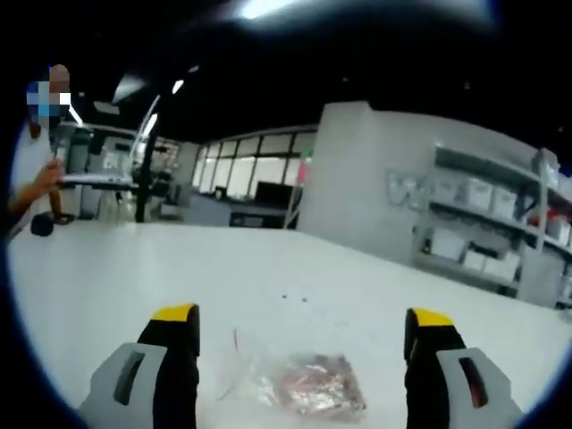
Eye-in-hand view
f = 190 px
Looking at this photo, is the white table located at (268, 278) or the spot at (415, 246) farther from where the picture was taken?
Of the white table located at (268, 278) and the spot at (415, 246), the one with the larger depth is the spot at (415, 246).
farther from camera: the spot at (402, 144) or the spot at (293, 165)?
Of the spot at (402, 144) and the spot at (293, 165), the more distant from the viewpoint is the spot at (293, 165).
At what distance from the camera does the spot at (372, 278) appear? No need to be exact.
The estimated depth of the spot at (372, 278) from the camera is 0.5 m.
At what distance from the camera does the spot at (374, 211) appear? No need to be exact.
The spot at (374, 211) appears at a camera distance of 2.2 m.
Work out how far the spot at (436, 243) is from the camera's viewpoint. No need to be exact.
Relative to the camera, the spot at (436, 243) sits at a depth of 1.6 m.
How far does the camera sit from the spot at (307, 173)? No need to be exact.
From the lens, the spot at (307, 173) is about 2.8 m away.
